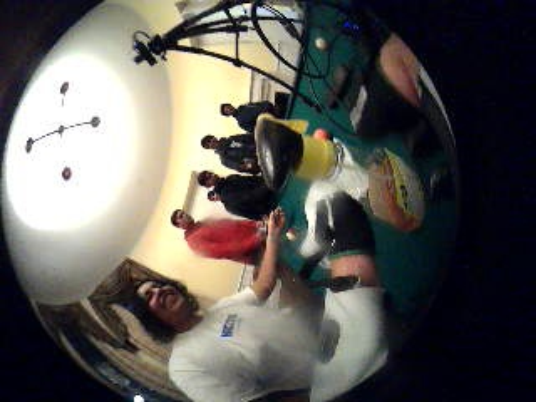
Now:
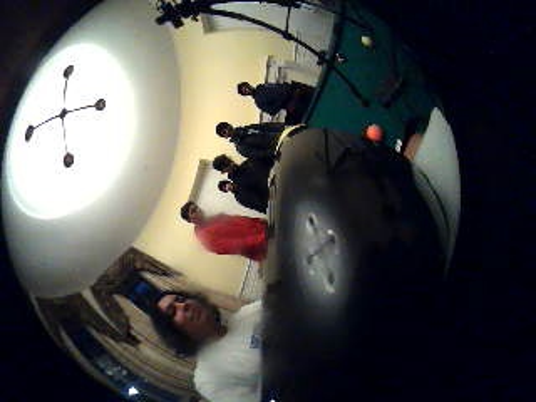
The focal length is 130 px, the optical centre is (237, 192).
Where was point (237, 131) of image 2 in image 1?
[221, 142]
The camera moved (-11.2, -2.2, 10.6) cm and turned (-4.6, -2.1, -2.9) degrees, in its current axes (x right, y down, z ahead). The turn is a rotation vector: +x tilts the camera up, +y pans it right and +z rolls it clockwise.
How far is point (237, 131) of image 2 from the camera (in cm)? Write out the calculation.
Match in image 1: (221, 142)
Lens distortion: small
With the camera's turn undone = (221, 142) rotated by (4.6, 2.1, 2.9) degrees = (228, 129)
Parallax in x = 228 − 237 = -9 px, too small to triangulate
Depth by eye ≈ 150.8 cm
